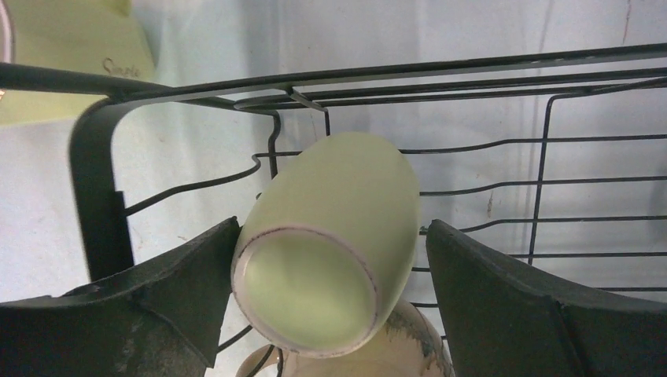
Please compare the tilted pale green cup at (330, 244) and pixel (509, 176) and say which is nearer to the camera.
The tilted pale green cup at (330, 244)
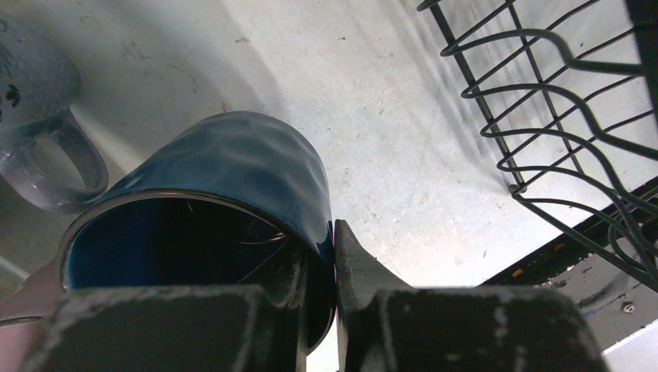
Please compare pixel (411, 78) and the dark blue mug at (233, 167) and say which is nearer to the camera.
The dark blue mug at (233, 167)
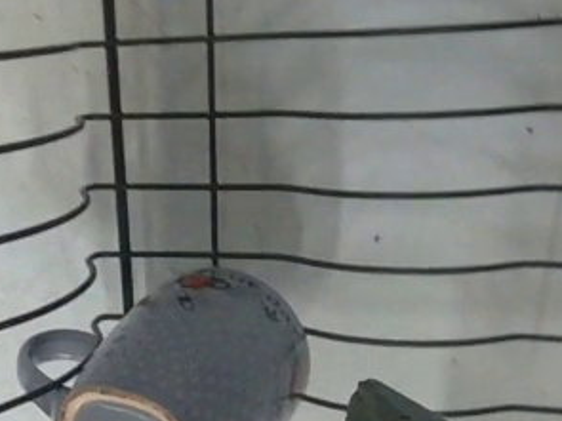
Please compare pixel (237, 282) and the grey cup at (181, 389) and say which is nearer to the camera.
The grey cup at (181, 389)
